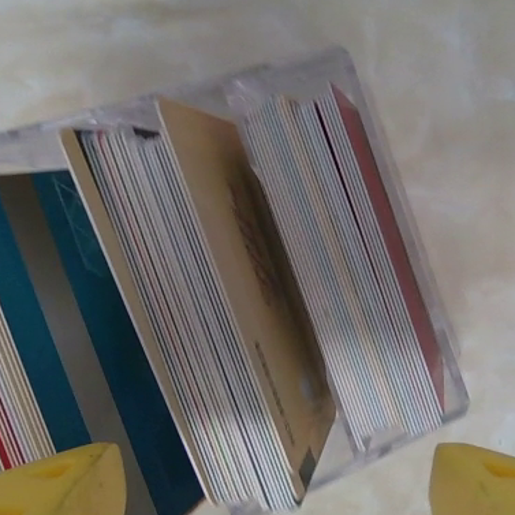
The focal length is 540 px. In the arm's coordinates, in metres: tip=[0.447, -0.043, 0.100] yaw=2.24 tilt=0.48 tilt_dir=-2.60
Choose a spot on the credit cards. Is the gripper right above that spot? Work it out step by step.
Credit cards: pixel (249, 303)
Where the gripper would land: (271, 440)
Error right in the image ≈ -0.004 m
Error up in the image ≈ 0.027 m
Image right, in the arm's axes = (cos(yaw), sin(yaw)) = (cos(2.24), sin(2.24)) = (-0.620, 0.784)
Image up, in the arm's axes = (-sin(yaw), cos(yaw)) = (-0.784, -0.620)
Move = error right · image right + error up · image up = -0.004 · (-0.620, 0.784) + 0.027 · (-0.784, -0.620) = (-0.019, -0.020) m
New position = tip + move = (0.447, -0.043) + (-0.019, -0.020) = (0.428, -0.063) m
Distance to move = √((-0.019)² + (-0.020)²) = 0.028 m
Lined up (within 0.02 m)? 0.028 ≥ 0.02, so no
